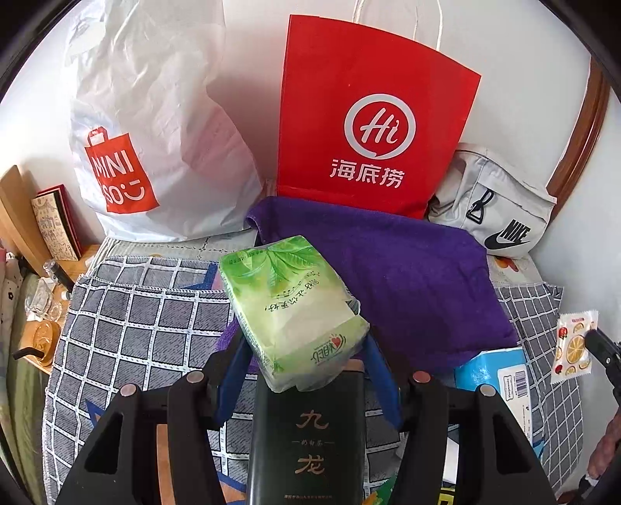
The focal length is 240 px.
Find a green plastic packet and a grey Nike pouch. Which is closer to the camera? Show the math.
Green plastic packet: at (302, 325), depth: about 10.2 cm
Grey Nike pouch: at (484, 197), depth: about 29.4 cm
Depths: 10.2 < 29.4
Closer to the camera: green plastic packet
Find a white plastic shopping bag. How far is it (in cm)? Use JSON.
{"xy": [165, 167], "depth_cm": 16.9}
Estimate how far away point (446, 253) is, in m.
0.330
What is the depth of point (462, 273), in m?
0.313
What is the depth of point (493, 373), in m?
0.167
